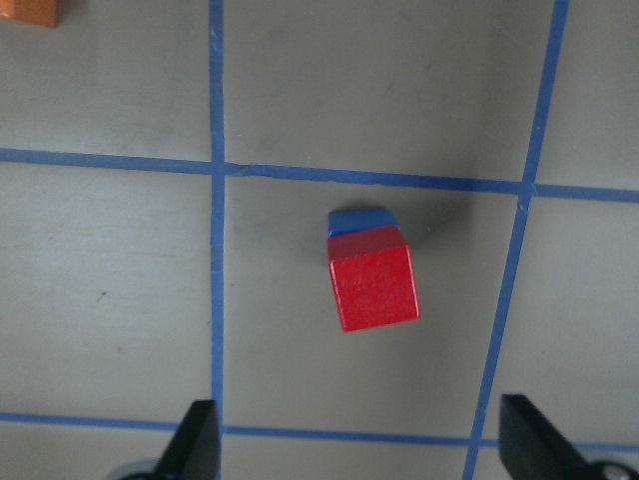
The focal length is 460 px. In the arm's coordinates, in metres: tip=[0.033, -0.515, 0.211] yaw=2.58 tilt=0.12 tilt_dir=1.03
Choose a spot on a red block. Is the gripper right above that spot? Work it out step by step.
Red block: at (369, 260)
Going straight down, the gripper lands at: (340, 289)
Error right in the picture ≈ 0.017 m
Error up in the picture ≈ 0.018 m
Picture right, in the arm's axes = (cos(yaw), sin(yaw)) = (cos(2.58), sin(2.58)) = (-0.846, 0.533)
Picture up, in the arm's axes = (-sin(yaw), cos(yaw)) = (-0.533, -0.846)
Move = error right × picture right + error up × picture up = 0.017 × (-0.846, 0.533) + 0.018 × (-0.533, -0.846) = (-0.024, -0.006) m
Goal = tip + move = (0.033, -0.515) + (-0.024, -0.006) = (0.009, -0.521) m
Distance to move = √((-0.024)² + (-0.006)²) = 0.025 m
Lined up (within 0.02 m)? 0.025 ≥ 0.02, so no
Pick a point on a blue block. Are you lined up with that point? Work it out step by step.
Blue block: at (351, 220)
Going straight down, the gripper lands at: (340, 289)
Error right in the picture ≈ 0.011 m
Error up in the picture ≈ 0.029 m
Picture right, in the arm's axes = (cos(yaw), sin(yaw)) = (cos(2.58), sin(2.58)) = (-0.846, 0.533)
Picture up, in the arm's axes = (-sin(yaw), cos(yaw)) = (-0.533, -0.846)
Move = error right × picture right + error up × picture up = 0.011 × (-0.846, 0.533) + 0.029 × (-0.533, -0.846) = (-0.025, -0.019) m
Goal = tip + move = (0.033, -0.515) + (-0.025, -0.019) = (0.008, -0.534) m
Distance to move = √((-0.025)² + (-0.019)²) = 0.031 m
Lined up (within 0.02 m)? 0.031 ≥ 0.02, so no
